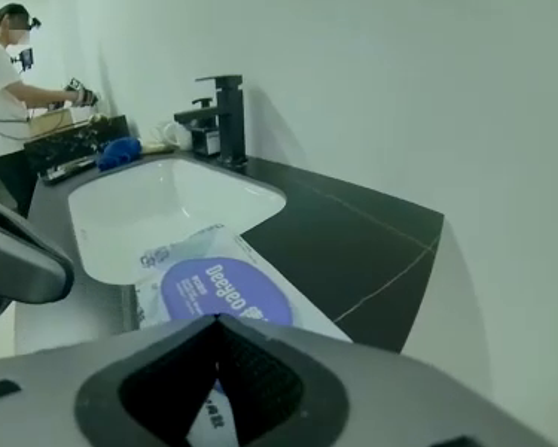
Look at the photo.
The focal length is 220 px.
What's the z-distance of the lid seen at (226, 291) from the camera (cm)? 15.1 cm
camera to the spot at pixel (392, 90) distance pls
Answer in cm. 27.9 cm
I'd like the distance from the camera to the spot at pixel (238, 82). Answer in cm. 38.9 cm
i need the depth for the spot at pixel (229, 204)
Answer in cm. 42.8 cm
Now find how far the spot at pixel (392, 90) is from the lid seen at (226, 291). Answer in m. 0.325 m
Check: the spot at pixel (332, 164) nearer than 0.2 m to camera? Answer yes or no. No
